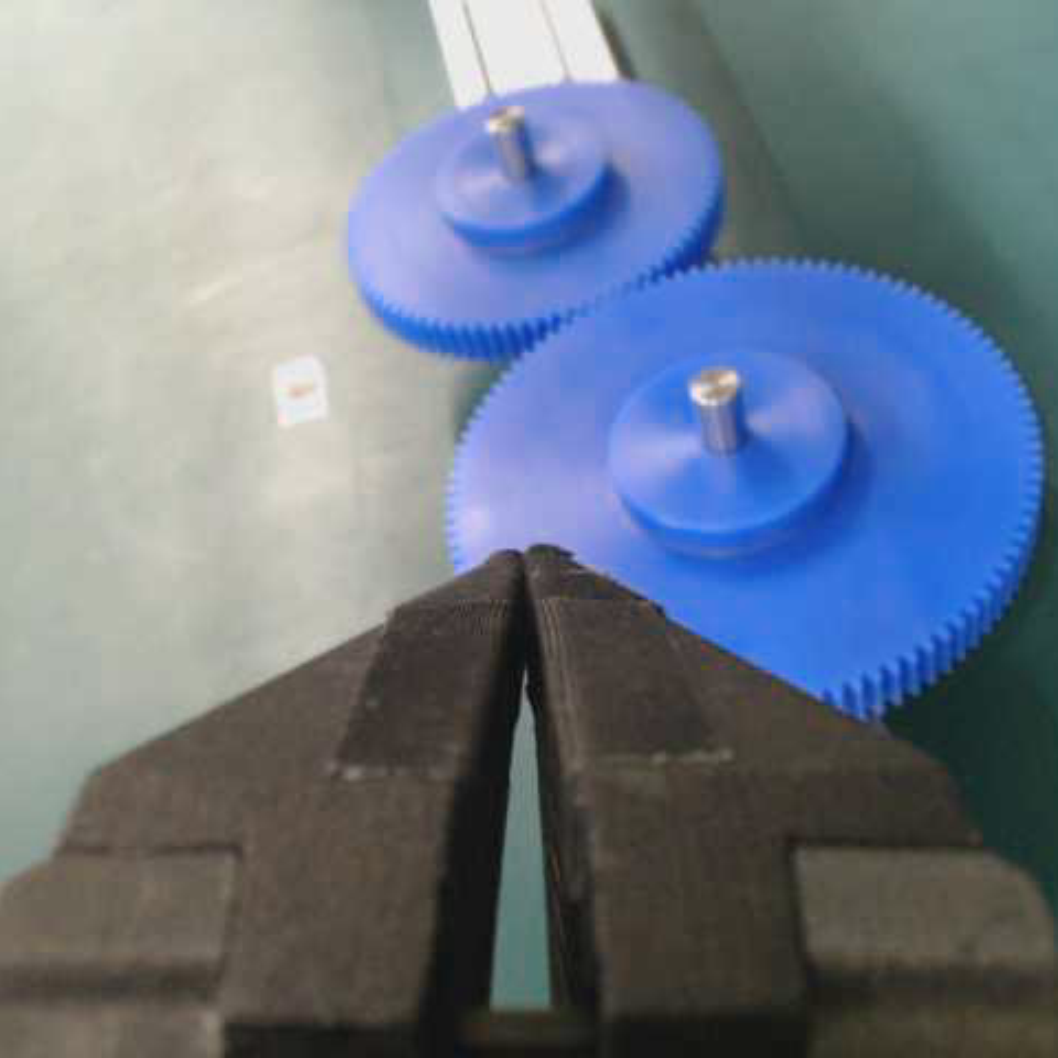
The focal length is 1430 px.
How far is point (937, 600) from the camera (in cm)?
32.0
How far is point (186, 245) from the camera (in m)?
0.55
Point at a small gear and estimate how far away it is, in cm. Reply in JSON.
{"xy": [532, 203], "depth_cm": 42.1}
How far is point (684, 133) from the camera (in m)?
0.44
